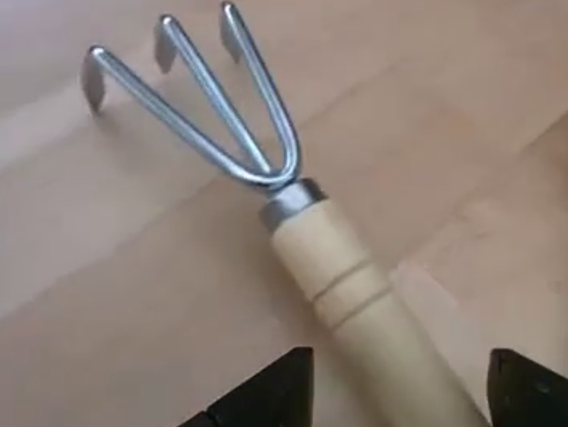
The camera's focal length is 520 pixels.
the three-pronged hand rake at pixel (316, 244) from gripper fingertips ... 3 cm.
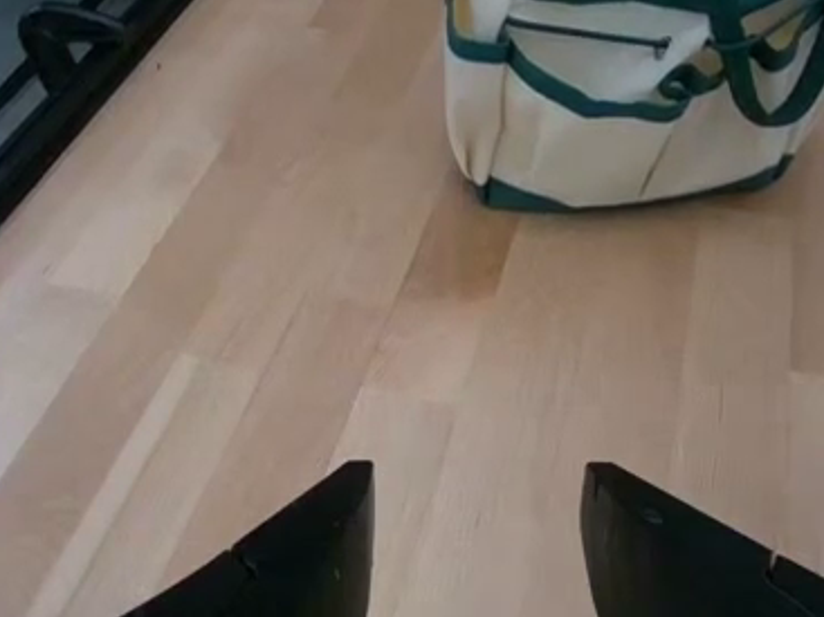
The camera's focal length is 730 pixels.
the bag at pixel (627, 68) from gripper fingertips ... 26 cm.
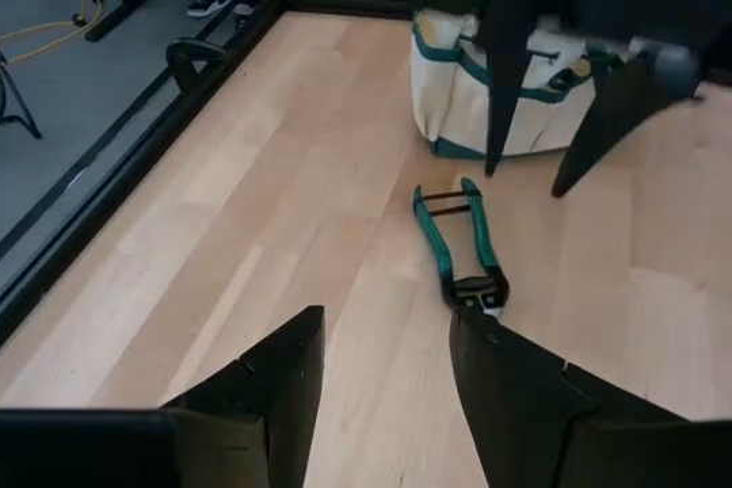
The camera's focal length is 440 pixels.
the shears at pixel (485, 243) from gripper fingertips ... 24 cm.
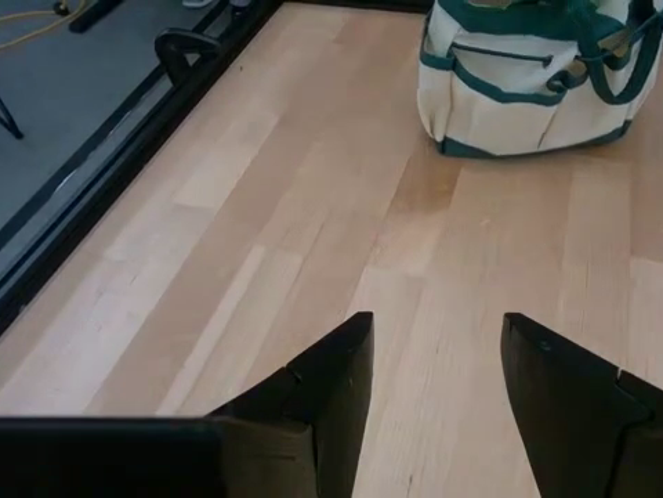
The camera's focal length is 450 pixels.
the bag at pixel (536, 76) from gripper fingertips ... 26 cm.
